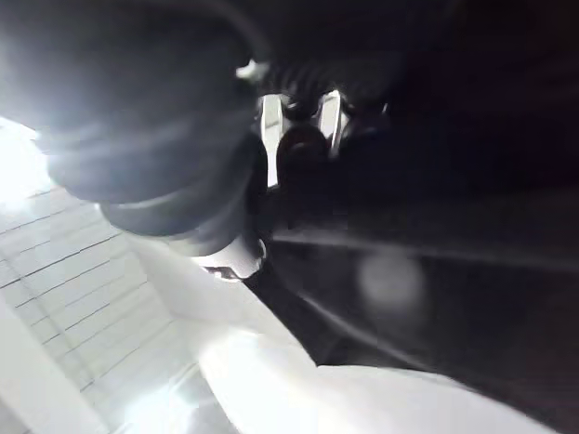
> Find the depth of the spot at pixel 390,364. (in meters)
Approximately 0.109 meters.
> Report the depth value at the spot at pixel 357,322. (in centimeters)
Roughly 10.7 centimeters.
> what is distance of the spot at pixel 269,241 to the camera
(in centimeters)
I'd estimate 10.7 centimeters.
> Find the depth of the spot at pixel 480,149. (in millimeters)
It's about 92 millimeters away.
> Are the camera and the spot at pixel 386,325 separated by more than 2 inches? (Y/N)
Y.
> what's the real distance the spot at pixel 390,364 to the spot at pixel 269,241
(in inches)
I'd say 2.7 inches.
